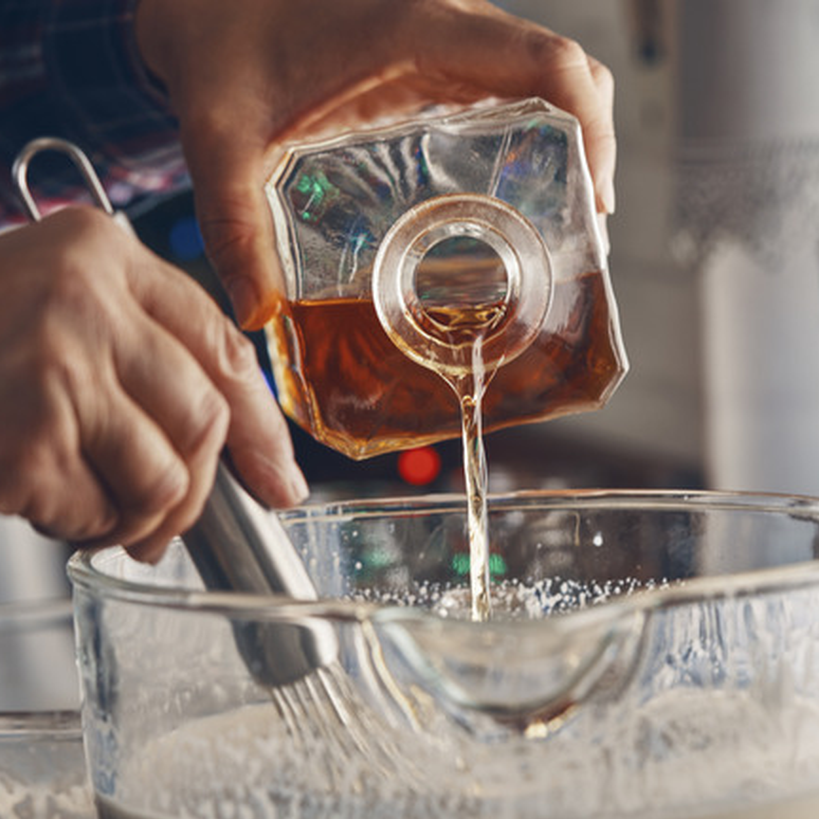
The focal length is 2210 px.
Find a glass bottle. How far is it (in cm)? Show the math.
Position in the image: (442, 277)
Opposite edges: (275, 372), (590, 190)
Size in the image = sqrt((590 - 275)^2 + (372 - 190)^2) = 364 px
True size ≈ 10.3 cm
Depth = focal length * true size / size in the image = 2210 * 10.3 / 364 = 62.5 cm
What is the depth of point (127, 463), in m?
0.55
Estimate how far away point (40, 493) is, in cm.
54.6
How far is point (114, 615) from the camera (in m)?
0.50
